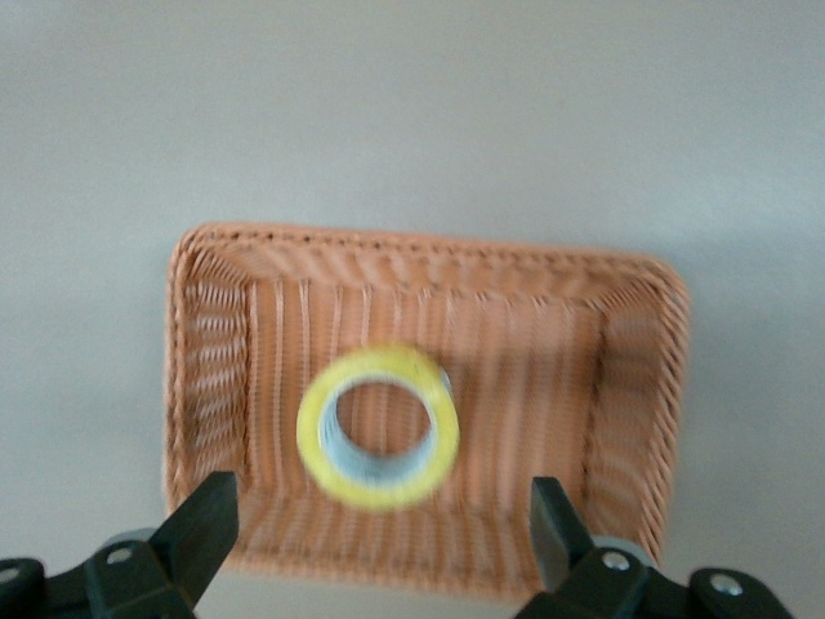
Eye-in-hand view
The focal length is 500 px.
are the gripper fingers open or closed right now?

Open, spread apart

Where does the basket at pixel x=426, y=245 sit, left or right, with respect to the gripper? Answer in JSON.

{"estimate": "right"}

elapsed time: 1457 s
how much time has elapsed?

1457 s have elapsed.

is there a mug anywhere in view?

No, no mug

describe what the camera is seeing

A yellow roll of tape sits in a rectangular brown woven basket on a plain light grey surface, with two black gripper fingers at the bottom edge.

